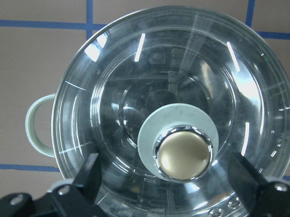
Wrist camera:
Q1. How far do the arm's fingertips sit from the brassy knob seen at x=184, y=156?
A1. roughly 1.6 cm

